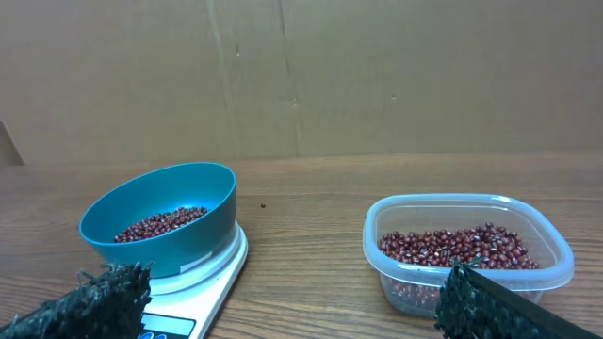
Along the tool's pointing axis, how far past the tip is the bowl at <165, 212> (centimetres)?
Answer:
27.8 centimetres.
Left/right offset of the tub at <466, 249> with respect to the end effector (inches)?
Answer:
6.6 inches right.
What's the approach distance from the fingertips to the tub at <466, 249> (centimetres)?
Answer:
17.2 centimetres.
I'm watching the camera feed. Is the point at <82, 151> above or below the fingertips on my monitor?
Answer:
Above.
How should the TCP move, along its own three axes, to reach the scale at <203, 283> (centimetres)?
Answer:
10.2 centimetres left / 17.3 centimetres down / 16.8 centimetres forward.
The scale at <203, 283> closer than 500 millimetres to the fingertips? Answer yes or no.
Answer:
Yes.
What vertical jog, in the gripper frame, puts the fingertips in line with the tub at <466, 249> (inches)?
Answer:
5.1 inches down.
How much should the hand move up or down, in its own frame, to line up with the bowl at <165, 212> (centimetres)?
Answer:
15.5 centimetres down.
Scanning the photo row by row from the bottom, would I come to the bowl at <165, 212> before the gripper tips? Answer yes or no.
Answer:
No.
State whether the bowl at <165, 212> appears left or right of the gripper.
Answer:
Left.
